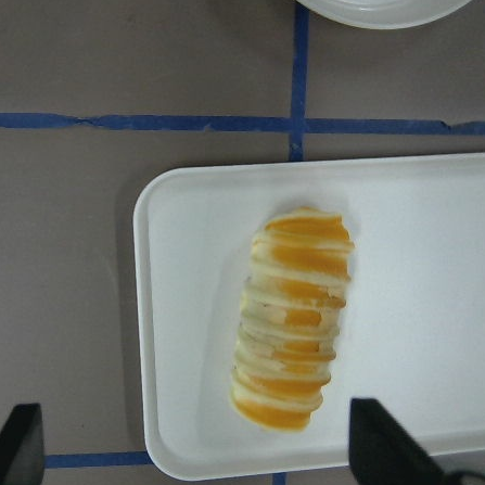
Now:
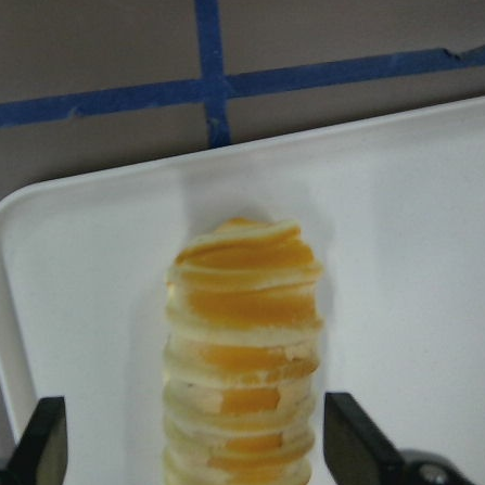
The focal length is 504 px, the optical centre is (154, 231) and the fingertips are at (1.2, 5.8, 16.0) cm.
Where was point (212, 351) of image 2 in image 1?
[285, 283]
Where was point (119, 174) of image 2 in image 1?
[233, 169]
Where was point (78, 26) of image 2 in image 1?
[219, 75]
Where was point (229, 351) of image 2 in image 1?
[296, 283]
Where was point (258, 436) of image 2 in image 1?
[306, 341]
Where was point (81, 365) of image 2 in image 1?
[185, 292]
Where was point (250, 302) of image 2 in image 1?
[311, 255]
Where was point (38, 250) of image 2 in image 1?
[171, 212]
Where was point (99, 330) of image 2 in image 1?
[200, 270]
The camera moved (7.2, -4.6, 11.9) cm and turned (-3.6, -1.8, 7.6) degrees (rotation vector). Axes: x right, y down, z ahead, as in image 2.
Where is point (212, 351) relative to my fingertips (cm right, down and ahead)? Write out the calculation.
In image 1: (285, 283)
Lens distortion: small
With the camera's turn undone = (285, 283) rotated by (3.6, 1.8, -7.6) degrees = (305, 233)
Parallax in y = 233 - 351 = -118 px
Pixels from centre = 233 - 231 = 2 px
Depth = (focal length * move down - pixels from centre * move ahead) / parallax = (504 * (-4.6) - 2 * 11.9) / (-118) = (-2318.4 - 23.8) / (-118) = -2342.2 / (-118) = 19.8 cm
Right of the camera = (x - centre x) * depth / focal length = (212 - 154) * 19.8 / 504 = 2.3 cm
Down from the camera = (y - centre y) * depth / focal length = (351 - 231) * 19.8 / 504 = 4.7 cm
Offset = (right, down, depth) - fingertips = (2.3, 4.7, 19.8) - (1.2, 5.8, 16.0) = (1.1, -1.1, 3.8) cm
Between the fingers? no
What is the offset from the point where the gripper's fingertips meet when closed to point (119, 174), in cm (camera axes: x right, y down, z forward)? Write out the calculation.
In image 1: (233, 169)
Lens distortion: small
With the camera's turn undone = (233, 169) rotated by (3.6, 1.8, -7.6) degrees = (239, 125)
Parallax in x = 239 - 119 = 120 px
Pixels from centre = 239 - 154 = 85 px
Depth = (focal length * move right - pixels from centre * move ahead) / parallax = (504 * 7.2 - 85 * 11.9) / 120 = (3628.8 - 1011.5) / 120 = 2617.3 / 120 = 21.8 cm
Right of the camera = (x - centre x) * depth / focal length = (119 - 154) * 21.8 / 504 = -1.5 cm
Down from the camera = (y - centre y) * depth / focal length = (174 - 231) * 21.8 / 504 = -2.5 cm
Offset = (right, down, depth) - fingertips = (-1.5, -2.5, 21.8) - (1.2, 5.8, 16.0) = (-2.7, -8.3, 5.8) cm
Between the fingers? no
